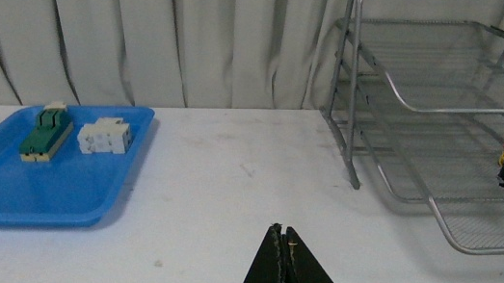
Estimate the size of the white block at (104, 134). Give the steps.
True size ≈ 8.5 cm
Edge pixels: (78, 134), (131, 136)
Size in pixels = √((131 - 78)² + (136 - 134)²) = 53 px
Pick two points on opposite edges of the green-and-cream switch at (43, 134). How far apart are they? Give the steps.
True size ≈ 5.6 cm
Edge pixels: (34, 128), (61, 146)
Size in pixels = √((61 - 34)² + (146 - 128)²) = 32 px
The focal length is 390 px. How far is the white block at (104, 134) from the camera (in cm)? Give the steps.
Distance = focal length × true size / size in pixels = 390 × 8.5 / 53 = 62.5 cm
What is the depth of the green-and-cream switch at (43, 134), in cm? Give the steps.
Distance = focal length × true size / size in pixels = 390 × 5.6 / 32 = 68.2 cm
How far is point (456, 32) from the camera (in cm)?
63.0
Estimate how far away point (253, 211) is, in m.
0.522
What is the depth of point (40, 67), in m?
0.741
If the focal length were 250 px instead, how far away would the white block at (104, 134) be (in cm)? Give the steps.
Distance = focal length × true size / size in pixels = 250 × 8.5 / 53 = 40.1 cm
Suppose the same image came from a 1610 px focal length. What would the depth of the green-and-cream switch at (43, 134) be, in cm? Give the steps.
Distance = focal length × true size / size in pixels = 1610 × 5.6 / 32 = 281.8 cm
